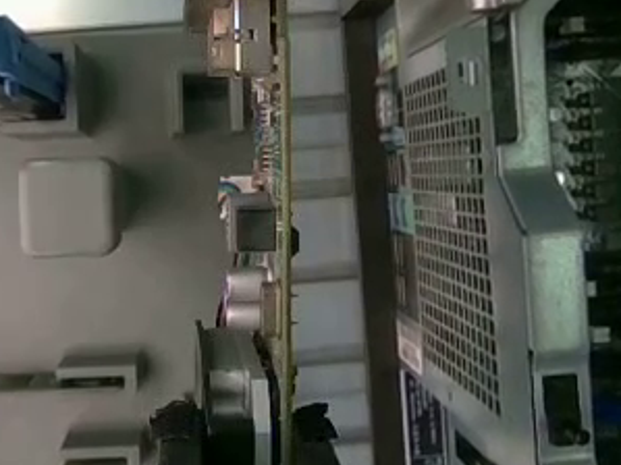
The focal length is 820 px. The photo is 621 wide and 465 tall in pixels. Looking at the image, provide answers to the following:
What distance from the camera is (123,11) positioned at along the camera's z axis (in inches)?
14.75

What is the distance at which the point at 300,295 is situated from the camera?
396mm

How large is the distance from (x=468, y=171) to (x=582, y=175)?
0.140 meters

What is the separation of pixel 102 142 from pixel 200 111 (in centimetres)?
5.3

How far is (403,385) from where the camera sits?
1.263 ft

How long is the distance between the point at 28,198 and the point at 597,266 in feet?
0.868

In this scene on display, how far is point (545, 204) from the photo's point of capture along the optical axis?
0.776ft

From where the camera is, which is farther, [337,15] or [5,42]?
[337,15]

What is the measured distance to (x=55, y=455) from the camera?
0.378 metres

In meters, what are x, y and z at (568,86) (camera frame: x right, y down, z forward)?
(0.116, -0.067, 0.383)

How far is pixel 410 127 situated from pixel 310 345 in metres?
0.122

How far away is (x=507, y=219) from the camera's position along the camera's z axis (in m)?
0.238

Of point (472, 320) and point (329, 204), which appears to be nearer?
point (472, 320)

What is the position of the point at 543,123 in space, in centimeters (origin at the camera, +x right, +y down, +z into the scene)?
(6.7, -3.2, 24.4)

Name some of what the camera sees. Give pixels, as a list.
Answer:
- gpu (277, 198)

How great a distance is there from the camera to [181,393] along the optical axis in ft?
1.259

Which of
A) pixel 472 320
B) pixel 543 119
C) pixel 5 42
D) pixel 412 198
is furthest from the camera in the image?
pixel 412 198

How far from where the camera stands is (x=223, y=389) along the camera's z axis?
142 mm
